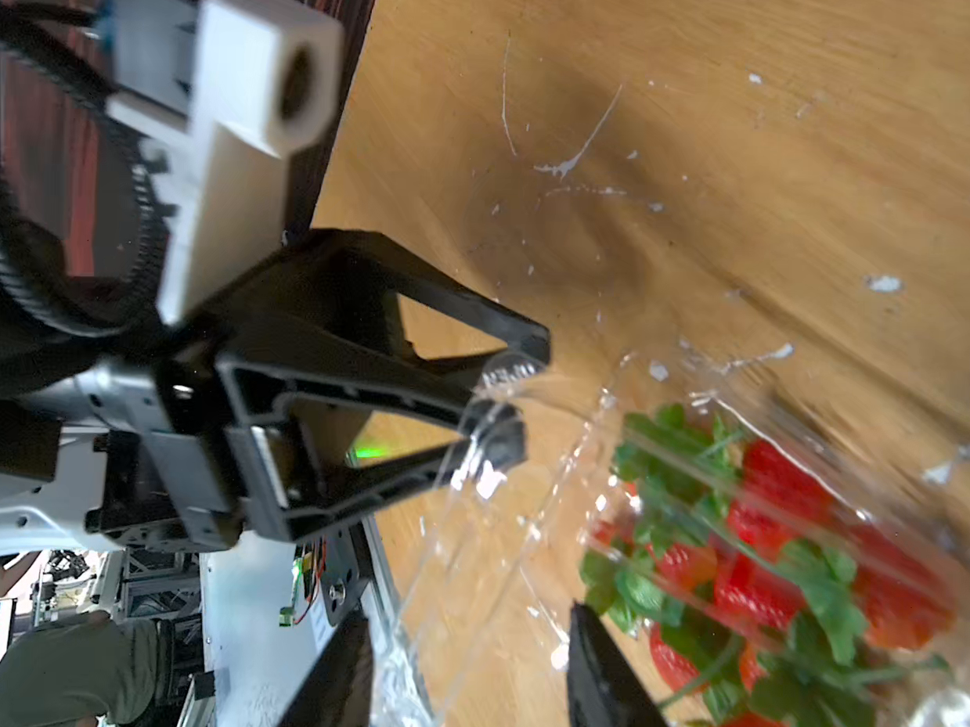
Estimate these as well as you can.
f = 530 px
| tool tip to the container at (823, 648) along axis | 1.4 cm. |
| wrist-cam TCP alignment to the container | Right by 8.3 cm and down by 2.2 cm. |
| axial distance tip to the strawberry at (776, 485) | 4.5 cm. |
| left/right shift for the strawberry at (776, 485) | Right by 8.5 cm. |
